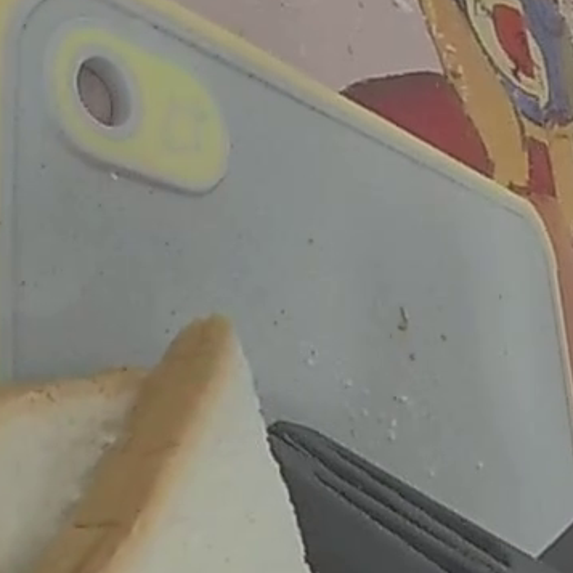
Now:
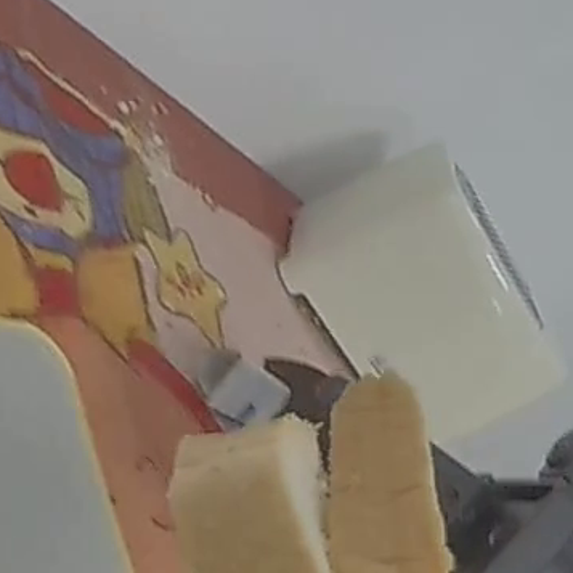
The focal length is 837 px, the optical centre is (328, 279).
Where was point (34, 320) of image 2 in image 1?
[530, 198]
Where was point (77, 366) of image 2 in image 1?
[557, 253]
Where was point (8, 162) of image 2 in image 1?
[496, 17]
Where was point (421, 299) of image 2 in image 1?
out of view
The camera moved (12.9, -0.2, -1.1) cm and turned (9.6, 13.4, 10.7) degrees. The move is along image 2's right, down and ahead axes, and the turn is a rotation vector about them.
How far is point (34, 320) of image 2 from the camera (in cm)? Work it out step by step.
Match in image 1: (530, 198)
Lens distortion: too large to triangulate
Estimated depth: about 35.9 cm
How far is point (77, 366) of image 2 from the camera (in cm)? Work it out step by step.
Match in image 1: (557, 253)
Lens distortion: small
With the camera's turn undone = (557, 253) rotated by (-9.6, -13.4, -10.7) degrees = (362, 369)
Shift in x = 362 - 77 = 285 px
Pixels from centre = 362 - 328 = 34 px
Depth = (focal length * move right - pixels from centre * move ahead) / shift = (837 * 12.9 - 34 * (-1.1)) / 285 = (10797.3 - (-37.4)) / 285 = 10834.7 / 285 = 38.0 cm
